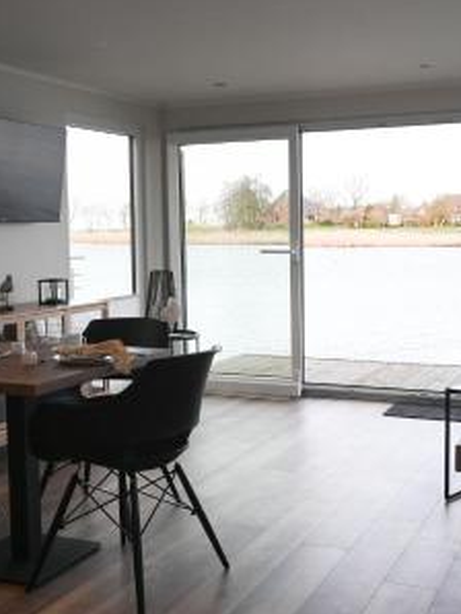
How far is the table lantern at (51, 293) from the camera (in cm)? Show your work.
Edge pixels: (37, 291), (69, 291)
Real size ≈ 21.6 cm
Size in the image = 69 - 37 = 32 px
Focal length ≈ 830 px
Depth = focal length · real size / size in the image = 830 · 21.6 / 32 = 560.2 cm
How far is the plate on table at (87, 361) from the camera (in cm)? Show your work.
Edge pixels: (57, 360), (111, 361)
Real size ≈ 20.5 cm
Size in the image = √((111 - 57)² + (361 - 360)²) = 54 px
Depth = focal length · real size / size in the image = 830 · 20.5 / 54 = 315.1 cm
